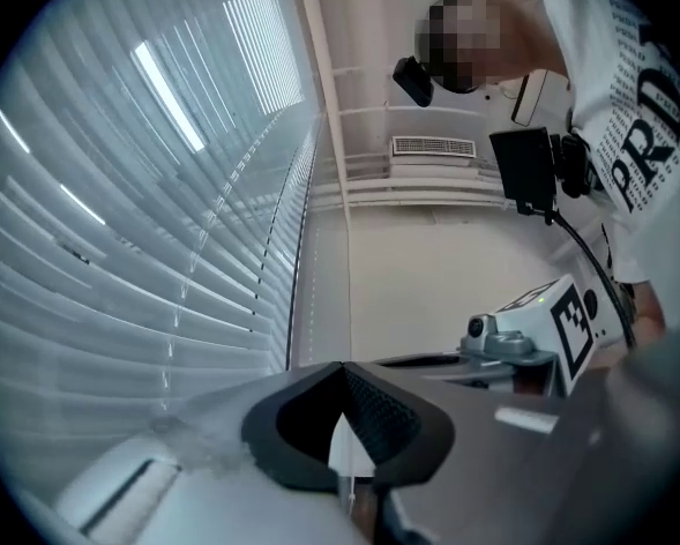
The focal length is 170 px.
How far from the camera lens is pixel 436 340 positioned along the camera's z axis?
4.692ft

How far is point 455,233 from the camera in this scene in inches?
74.34

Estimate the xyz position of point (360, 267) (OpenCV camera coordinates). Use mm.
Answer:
(219, -54, 1817)

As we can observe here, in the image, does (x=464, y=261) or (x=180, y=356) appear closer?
(x=180, y=356)

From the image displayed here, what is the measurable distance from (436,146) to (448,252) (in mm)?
1179

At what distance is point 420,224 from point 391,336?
1.371 m

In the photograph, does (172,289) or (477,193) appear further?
(477,193)

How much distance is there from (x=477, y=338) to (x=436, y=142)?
218.1cm

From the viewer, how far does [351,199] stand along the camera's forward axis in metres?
1.790

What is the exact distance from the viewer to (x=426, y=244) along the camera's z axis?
1864 mm

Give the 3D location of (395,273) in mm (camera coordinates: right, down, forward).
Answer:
(569, 7, 1747)

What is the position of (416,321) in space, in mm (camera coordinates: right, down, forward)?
(707, 457, 1522)

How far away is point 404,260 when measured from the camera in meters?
1.801

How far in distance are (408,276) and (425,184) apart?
1.011 metres

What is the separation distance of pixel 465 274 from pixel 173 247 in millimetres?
2142

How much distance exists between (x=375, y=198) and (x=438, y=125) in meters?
1.167

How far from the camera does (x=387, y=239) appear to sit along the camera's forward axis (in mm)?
1940

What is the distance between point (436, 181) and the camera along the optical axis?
1623 millimetres

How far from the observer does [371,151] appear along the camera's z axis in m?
1.815

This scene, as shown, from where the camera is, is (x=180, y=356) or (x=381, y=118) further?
(x=381, y=118)

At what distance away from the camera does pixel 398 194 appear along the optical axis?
1743 mm
